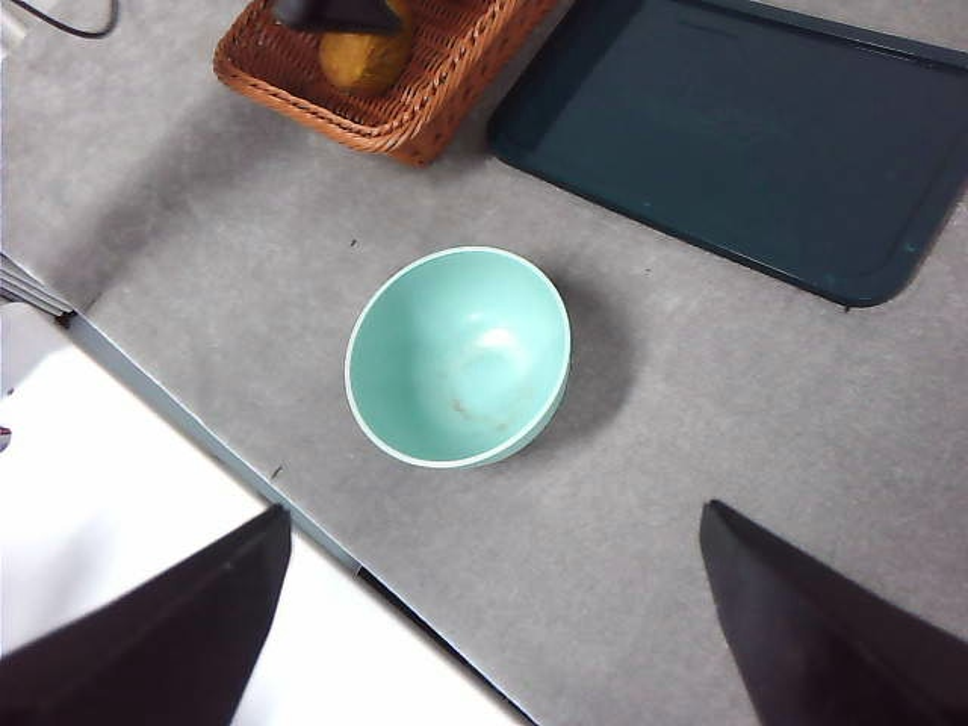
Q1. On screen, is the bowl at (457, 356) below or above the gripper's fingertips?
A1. Above.

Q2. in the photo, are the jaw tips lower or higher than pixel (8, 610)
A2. Higher.

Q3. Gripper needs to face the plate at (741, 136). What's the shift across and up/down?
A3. Right 143 mm, then up 50 mm.

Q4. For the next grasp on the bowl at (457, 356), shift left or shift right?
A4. Left.

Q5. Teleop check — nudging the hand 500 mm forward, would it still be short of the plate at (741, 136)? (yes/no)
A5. No.

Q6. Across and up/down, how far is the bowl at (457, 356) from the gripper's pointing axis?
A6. Left 23 mm, then down 69 mm.

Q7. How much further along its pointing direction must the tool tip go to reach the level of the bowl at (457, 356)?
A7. 269 mm.

